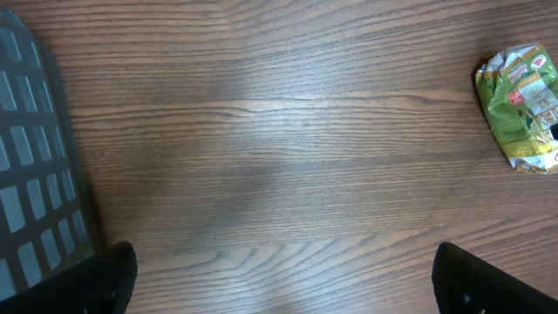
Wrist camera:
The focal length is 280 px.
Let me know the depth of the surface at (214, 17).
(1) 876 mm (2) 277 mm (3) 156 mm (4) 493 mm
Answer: 2
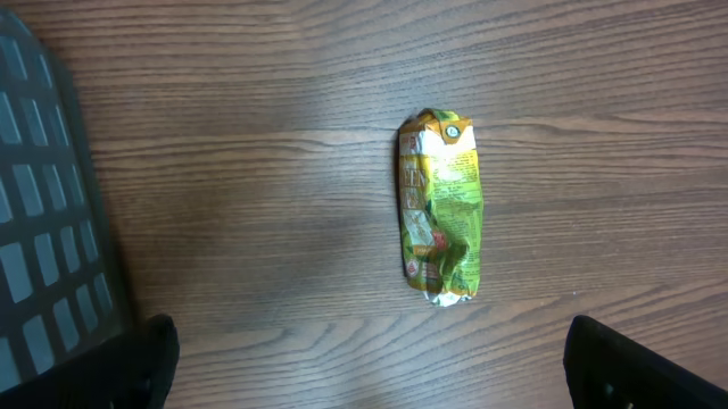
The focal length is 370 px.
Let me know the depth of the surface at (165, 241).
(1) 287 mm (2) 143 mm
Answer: 1
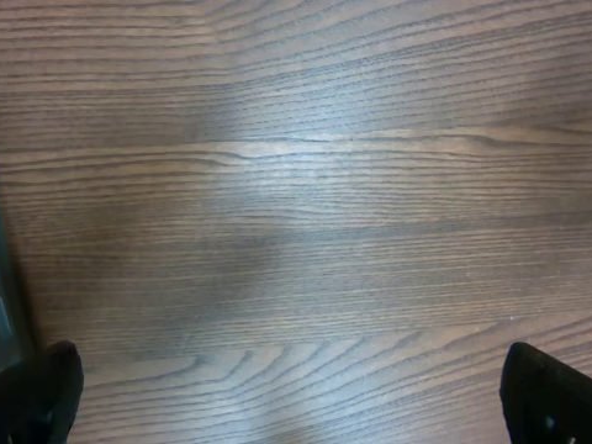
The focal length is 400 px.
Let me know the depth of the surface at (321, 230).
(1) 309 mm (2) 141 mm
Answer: 1
